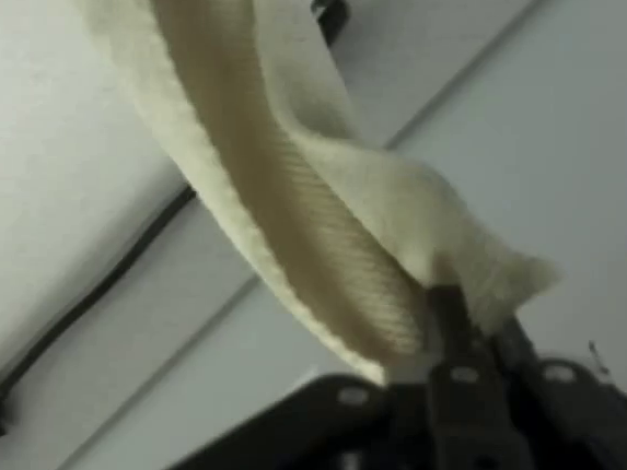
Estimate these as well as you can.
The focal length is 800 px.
How far is the spot at pixel (578,149) from me, looking through this camera?
54.2 cm
Give me the range from the camera to the spot at pixel (188,191).
66.2 cm
Camera distance of the spot at pixel (416,43)?
59.7 cm
How far does the camera sit from the spot at pixel (277,355)?
62.2 cm
Please compute the straight-line distance between the spot at pixel (578,149) and the spot at pixel (615,51).
7.1 cm
How far does the camera sit from the spot at pixel (531,209)?
54.9 cm
